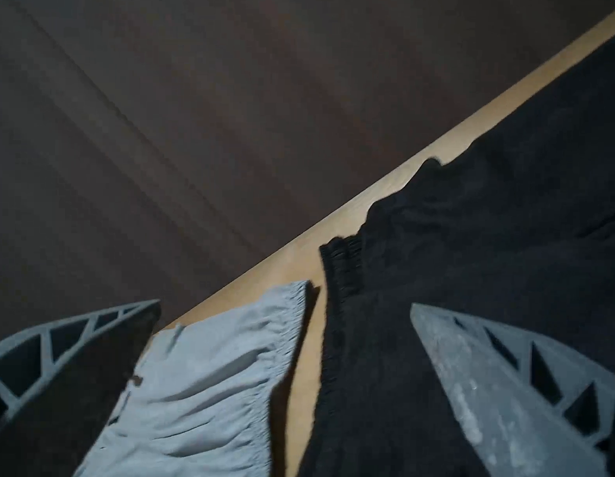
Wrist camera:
Query: From the camera, how far is pixel <210, 116>?
1. 50.4 cm
2. 198.9 cm
3. 100.1 cm
Result: 3
Query: How far is pixel <604, 204> from me, looking through this camera?
1. 71.6 cm
2. 20.3 cm
3. 38.2 cm
Result: 2
Query: In the actual world, pixel <403, 205> is how far from pixel <85, 187>?
1. 30.5 cm
2. 58.7 cm
3. 113.0 cm
Result: 3
Query: Could you figure out which of pixel <443, 115> and pixel <403, 205> is farther away?
1. pixel <443, 115>
2. pixel <403, 205>
Result: 1
Query: which one is more distant pixel <295, 241> or pixel <85, 187>
1. pixel <295, 241>
2. pixel <85, 187>
Result: 2
Query: Give the depth of pixel <178, 338> relative to the camera.
1. 59.1 cm
2. 32.4 cm
3. 107.7 cm
Result: 1
Query: I'm wondering how far pixel <210, 116> is from pixel <443, 115>.
1. 222.7 cm
2. 61.2 cm
3. 116.8 cm
Result: 2
